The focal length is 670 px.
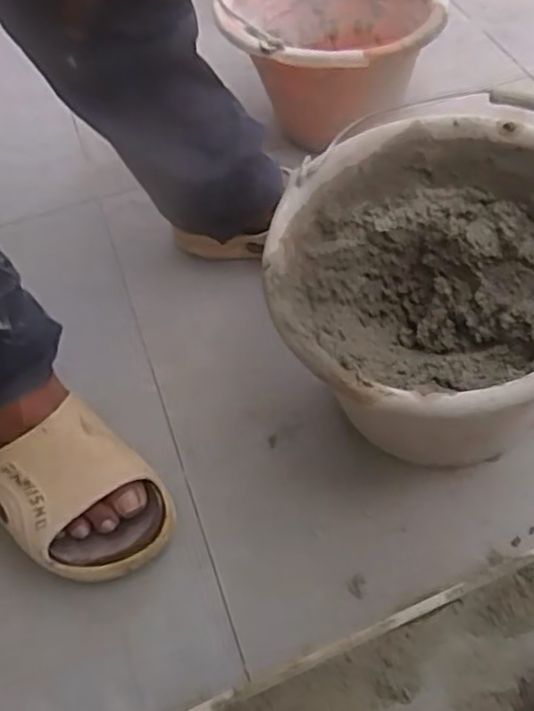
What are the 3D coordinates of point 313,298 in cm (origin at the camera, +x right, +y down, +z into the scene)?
(4.1, -4.6, 53.6)

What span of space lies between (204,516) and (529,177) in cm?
40.1

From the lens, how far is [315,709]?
40.3 cm

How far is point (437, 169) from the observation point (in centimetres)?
57.5

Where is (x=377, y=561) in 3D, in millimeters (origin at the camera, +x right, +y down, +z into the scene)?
(91, 165, 527)

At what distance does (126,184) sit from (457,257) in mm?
439

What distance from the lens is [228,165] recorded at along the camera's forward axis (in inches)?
25.53

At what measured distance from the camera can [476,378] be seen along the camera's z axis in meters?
0.524

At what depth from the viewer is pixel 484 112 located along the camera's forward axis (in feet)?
1.789

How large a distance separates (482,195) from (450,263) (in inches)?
2.73

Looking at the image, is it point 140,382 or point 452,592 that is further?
point 140,382

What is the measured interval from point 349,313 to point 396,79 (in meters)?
0.357

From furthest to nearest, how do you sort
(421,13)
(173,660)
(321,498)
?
(421,13)
(321,498)
(173,660)

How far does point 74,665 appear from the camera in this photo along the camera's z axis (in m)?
0.531

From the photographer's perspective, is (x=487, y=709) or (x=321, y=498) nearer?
(x=487, y=709)

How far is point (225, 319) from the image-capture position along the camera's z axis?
690 mm

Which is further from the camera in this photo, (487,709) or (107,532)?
(107,532)

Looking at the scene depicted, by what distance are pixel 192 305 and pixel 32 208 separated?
0.838ft

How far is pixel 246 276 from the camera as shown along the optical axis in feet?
2.339

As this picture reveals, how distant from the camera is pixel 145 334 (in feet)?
2.276

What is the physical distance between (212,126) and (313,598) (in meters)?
0.430

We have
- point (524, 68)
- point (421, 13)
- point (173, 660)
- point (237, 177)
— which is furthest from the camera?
point (524, 68)

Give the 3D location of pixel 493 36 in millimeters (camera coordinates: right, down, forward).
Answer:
(326, -456, 914)
